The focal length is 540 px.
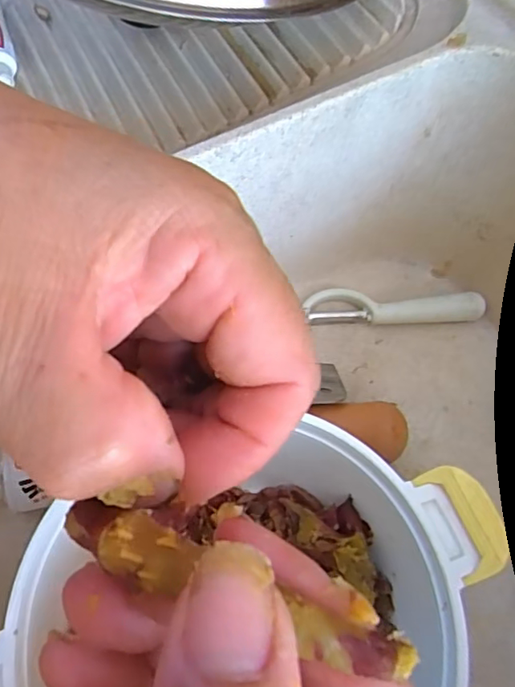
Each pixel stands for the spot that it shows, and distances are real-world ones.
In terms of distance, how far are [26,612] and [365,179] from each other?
351 mm

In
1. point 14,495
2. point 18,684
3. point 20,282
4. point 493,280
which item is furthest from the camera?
point 493,280

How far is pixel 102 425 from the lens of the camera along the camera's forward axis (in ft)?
0.293

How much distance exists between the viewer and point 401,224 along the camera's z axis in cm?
46.8

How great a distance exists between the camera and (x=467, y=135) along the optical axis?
40.2 cm

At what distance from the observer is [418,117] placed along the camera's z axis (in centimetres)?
37.9

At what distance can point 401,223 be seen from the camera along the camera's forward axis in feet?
1.534

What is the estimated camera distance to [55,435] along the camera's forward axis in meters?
0.088

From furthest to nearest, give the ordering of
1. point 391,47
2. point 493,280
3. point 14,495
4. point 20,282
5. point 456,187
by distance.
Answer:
point 493,280, point 456,187, point 391,47, point 14,495, point 20,282

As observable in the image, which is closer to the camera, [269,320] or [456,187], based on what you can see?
[269,320]

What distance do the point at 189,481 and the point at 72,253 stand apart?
52 millimetres

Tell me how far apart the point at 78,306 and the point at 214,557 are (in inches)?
1.88

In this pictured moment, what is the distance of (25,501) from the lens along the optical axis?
0.334 m

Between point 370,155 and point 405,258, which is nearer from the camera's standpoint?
point 370,155

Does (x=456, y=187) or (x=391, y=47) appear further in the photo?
(x=456, y=187)

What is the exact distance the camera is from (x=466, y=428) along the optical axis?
1.419 feet

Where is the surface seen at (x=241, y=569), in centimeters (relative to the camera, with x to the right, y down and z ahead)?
(-0.3, 3.6, 8.7)

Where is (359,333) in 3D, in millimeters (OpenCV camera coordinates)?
(89, -9, 472)

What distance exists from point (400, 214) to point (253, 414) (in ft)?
1.273

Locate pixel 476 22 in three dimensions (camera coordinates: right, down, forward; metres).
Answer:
(0.146, -0.213, 0.360)

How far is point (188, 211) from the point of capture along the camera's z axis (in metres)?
0.101

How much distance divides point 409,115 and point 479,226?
122mm

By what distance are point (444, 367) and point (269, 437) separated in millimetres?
379
